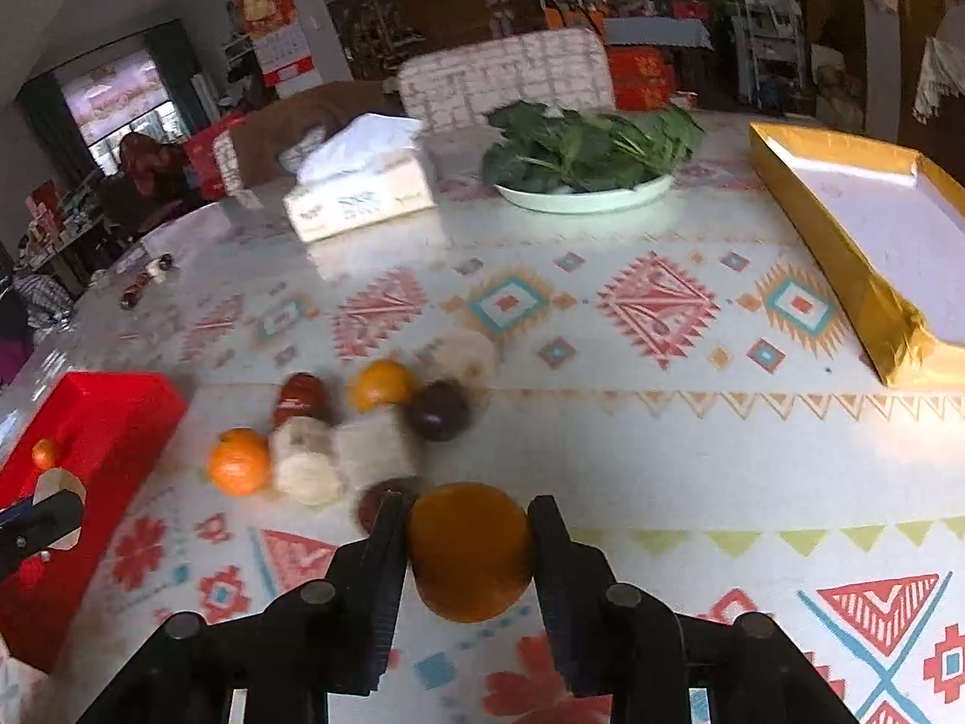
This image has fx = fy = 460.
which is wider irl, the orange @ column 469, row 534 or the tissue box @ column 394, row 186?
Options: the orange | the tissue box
the tissue box
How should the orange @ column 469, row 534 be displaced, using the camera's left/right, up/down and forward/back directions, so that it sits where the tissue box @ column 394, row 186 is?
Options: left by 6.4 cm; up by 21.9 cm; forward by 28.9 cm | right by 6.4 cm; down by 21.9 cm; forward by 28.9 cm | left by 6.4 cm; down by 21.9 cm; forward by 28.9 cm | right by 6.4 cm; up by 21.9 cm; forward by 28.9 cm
left by 6.4 cm; up by 21.9 cm; forward by 28.9 cm
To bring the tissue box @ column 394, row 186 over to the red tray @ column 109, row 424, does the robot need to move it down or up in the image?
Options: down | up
down
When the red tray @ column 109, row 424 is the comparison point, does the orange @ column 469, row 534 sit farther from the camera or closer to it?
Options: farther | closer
closer
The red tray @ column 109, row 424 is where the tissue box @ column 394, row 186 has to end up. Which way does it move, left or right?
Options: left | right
left
